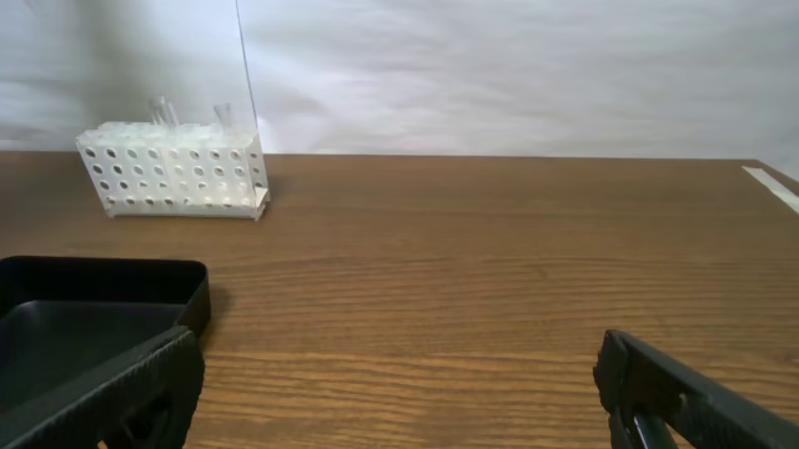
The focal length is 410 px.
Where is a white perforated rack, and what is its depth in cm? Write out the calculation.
Location: (181, 170)
Edge pixels: (87, 168), (264, 171)
Size in pixels = sqrt((264 - 87)^2 + (171 - 168)^2) = 177 px
Physical size ≈ 18.7 cm
Depth = focal length * physical size / size in pixels = 410 * 18.7 / 177 = 43.3 cm
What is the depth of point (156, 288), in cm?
33.7
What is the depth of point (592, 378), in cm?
29.2
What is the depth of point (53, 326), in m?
0.322
